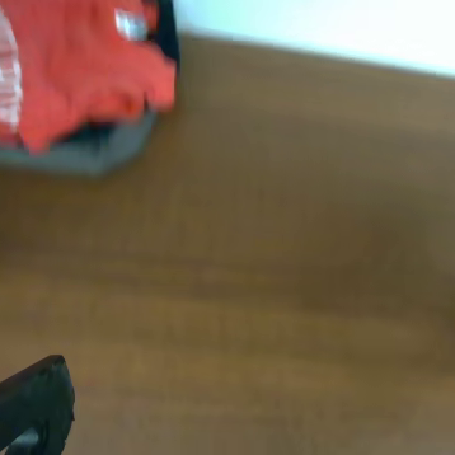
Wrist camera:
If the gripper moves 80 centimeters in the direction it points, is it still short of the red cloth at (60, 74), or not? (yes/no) No.
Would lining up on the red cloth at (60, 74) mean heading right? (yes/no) No.
